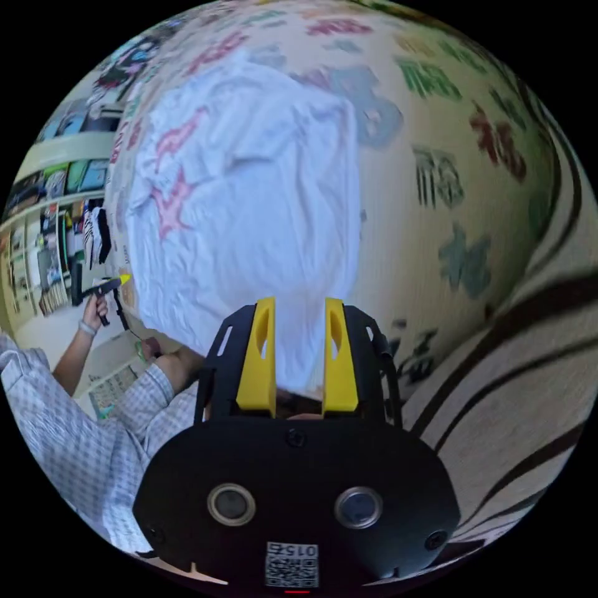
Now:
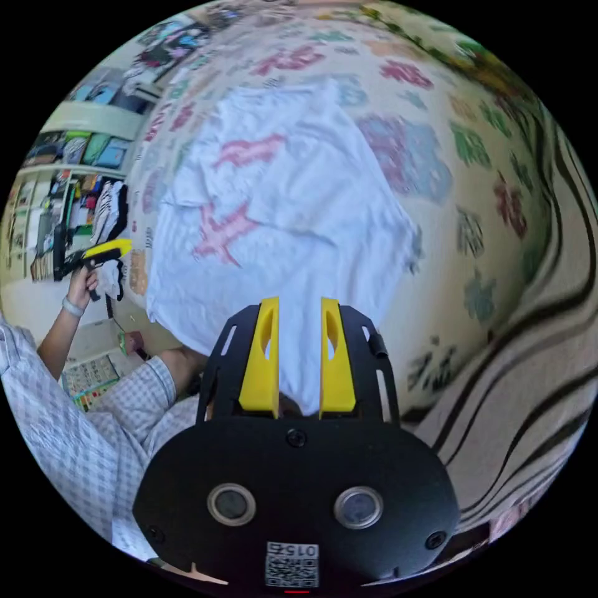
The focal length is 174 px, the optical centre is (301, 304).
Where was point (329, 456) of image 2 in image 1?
on the gripper
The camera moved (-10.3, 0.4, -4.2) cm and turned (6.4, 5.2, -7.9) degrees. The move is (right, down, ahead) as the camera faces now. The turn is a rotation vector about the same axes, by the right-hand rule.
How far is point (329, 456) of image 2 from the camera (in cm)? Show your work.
Same point in image 1: it moves with the camera, so can't triangulate
Estimated depth: about 3.9 cm
